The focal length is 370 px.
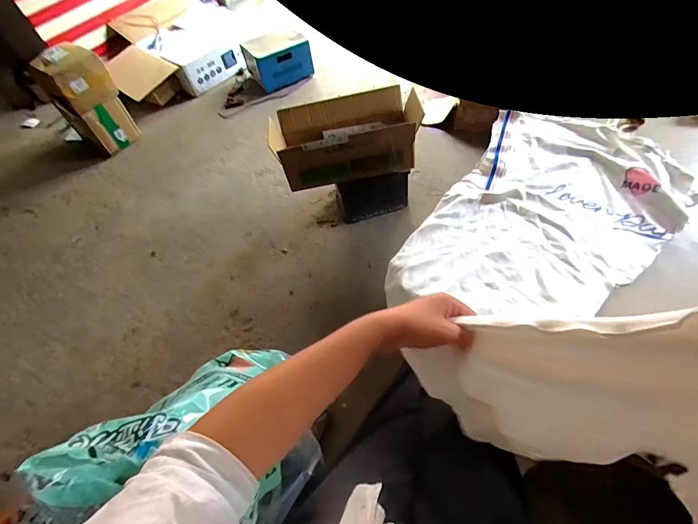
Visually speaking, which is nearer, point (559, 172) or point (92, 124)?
point (559, 172)

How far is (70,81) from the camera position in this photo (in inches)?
51.20

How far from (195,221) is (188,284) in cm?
29.0

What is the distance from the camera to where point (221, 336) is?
1.090m

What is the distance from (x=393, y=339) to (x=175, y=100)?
1759 mm

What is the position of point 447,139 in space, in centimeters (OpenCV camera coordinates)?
(37.9, -47.2, 142.2)

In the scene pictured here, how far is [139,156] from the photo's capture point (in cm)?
152.6

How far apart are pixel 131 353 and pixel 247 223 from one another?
1.772 ft

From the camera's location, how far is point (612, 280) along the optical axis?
548 mm

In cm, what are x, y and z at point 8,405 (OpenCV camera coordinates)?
(-104.1, 44.0, 113.4)

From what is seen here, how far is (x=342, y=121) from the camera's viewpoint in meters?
1.120

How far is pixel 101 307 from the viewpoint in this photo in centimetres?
121.0

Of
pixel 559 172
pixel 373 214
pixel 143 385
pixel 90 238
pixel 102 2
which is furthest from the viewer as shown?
pixel 102 2

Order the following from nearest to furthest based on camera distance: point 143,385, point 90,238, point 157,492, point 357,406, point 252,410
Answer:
1. point 157,492
2. point 252,410
3. point 357,406
4. point 143,385
5. point 90,238

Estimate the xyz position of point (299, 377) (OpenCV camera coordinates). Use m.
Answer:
(-0.046, 0.109, 0.348)

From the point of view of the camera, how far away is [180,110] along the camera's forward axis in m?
1.653

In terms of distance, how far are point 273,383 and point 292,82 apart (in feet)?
5.588

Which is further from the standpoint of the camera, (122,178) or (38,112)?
(38,112)

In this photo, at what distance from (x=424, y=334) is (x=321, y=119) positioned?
87.3 centimetres

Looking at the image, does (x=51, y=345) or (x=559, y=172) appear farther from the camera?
(x=51, y=345)

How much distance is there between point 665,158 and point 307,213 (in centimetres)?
95.1

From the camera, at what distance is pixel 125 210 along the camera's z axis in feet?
4.579

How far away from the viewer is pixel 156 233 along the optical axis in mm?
1363
